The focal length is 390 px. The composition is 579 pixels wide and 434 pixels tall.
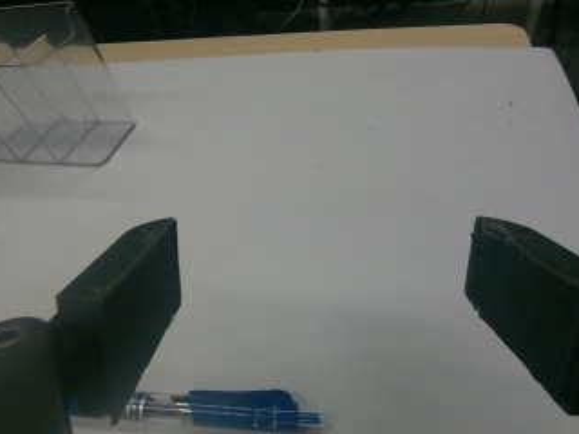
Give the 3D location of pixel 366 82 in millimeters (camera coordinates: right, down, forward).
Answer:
(64, -112, 325)

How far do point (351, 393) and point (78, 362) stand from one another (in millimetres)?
130

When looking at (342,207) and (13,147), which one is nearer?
(342,207)

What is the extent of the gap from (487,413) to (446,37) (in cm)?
36.6

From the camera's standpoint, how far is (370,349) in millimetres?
178

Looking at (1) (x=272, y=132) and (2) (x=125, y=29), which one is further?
(2) (x=125, y=29)

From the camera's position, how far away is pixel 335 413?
0.534 ft

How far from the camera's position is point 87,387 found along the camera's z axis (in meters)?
0.06

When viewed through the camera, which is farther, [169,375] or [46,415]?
[169,375]

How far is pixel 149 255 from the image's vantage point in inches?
3.04

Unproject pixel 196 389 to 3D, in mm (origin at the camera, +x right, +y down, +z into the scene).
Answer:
(-42, 78, 178)

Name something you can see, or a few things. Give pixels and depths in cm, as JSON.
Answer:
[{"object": "pen", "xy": [221, 409], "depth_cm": 16.1}]

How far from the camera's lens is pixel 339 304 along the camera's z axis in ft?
0.64

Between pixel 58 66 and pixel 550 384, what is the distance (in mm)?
305

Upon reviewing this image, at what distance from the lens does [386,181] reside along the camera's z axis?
24.6 cm

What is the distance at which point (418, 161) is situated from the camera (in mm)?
254

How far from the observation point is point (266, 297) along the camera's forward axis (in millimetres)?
204

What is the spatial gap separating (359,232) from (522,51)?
0.757ft
